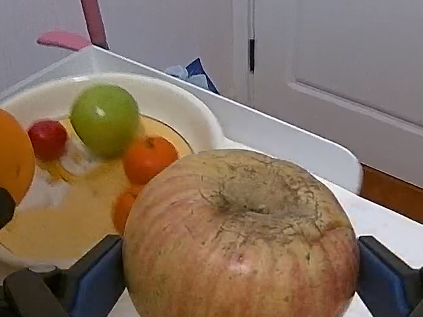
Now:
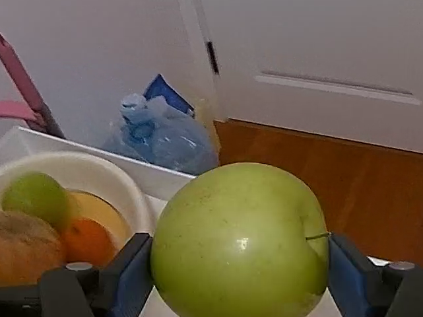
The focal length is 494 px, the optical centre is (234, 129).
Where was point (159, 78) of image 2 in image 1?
[198, 61]
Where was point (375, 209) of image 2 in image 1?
hidden
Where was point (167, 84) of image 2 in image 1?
[203, 69]
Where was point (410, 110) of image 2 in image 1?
out of view
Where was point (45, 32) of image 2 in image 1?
out of view
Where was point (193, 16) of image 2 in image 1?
[243, 10]
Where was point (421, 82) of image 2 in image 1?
out of view
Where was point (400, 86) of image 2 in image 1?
out of view
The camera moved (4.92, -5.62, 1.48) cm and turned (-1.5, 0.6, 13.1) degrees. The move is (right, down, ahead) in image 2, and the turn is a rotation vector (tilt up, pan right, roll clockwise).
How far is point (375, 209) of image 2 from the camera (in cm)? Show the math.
Match in image 1: hidden, so can't triangulate
Estimated depth ≈ 126.9 cm
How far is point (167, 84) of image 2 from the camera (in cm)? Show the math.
Match in image 1: (203, 69)
Lens distortion: small
Without the rotation = (203, 69) rotated by (1.5, -0.6, -13.1) degrees = (183, 65)
Parallax in y = 65 − 84 = -19 px
Pixels from centre = 65 − 129 = -64 px
Depth = (focal length × move down − pixels from centre × move ahead) ÷ parallax = (494 × (-5.62) − (-64) × 1.48) ÷ (-19) = (-2776.28 − (-94.72)) ÷ (-19) = -2681.56 ÷ (-19) = 141.1 cm
